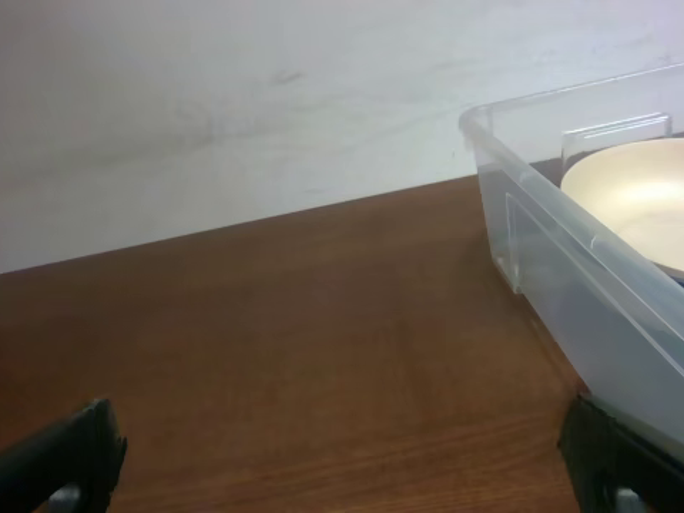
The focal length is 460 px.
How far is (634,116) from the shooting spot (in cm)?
38.5

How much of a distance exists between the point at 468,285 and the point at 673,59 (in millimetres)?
425

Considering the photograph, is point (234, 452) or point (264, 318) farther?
point (264, 318)

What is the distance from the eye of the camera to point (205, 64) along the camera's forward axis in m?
0.541

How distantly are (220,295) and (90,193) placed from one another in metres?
0.270

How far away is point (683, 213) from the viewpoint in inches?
14.75

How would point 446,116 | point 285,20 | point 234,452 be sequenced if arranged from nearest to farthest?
point 234,452, point 285,20, point 446,116

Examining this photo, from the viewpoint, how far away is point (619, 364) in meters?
0.231

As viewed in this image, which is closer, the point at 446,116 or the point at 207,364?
the point at 207,364

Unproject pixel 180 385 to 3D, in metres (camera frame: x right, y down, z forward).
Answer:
(-0.132, 0.105, 0.377)

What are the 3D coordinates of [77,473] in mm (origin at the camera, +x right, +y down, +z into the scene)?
(-46, 38, 80)

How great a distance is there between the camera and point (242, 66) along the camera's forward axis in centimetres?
54.4

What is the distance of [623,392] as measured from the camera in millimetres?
237

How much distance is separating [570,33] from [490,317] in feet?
1.277

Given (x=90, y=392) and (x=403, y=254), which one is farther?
(x=403, y=254)

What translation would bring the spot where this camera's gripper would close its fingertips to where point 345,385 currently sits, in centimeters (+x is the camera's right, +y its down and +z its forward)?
(0.3, 6.1, 24.4)

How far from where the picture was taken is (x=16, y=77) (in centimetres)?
53.9

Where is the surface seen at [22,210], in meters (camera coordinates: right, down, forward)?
(-0.427, -0.062, 0.616)

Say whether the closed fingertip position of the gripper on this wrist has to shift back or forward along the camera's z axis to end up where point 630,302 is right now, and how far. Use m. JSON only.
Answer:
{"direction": "forward", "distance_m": 0.092}

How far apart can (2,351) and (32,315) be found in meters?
0.062

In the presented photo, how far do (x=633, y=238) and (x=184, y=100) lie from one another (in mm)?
497

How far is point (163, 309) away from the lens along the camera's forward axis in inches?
19.09

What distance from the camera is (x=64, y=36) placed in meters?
0.521

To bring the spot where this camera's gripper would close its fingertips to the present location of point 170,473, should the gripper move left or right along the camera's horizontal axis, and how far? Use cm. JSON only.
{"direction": "left", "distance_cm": 11.3}

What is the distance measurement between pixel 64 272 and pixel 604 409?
677 mm

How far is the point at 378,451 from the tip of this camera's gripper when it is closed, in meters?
0.211

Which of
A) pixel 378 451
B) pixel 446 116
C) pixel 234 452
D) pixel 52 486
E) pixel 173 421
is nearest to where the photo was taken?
pixel 52 486
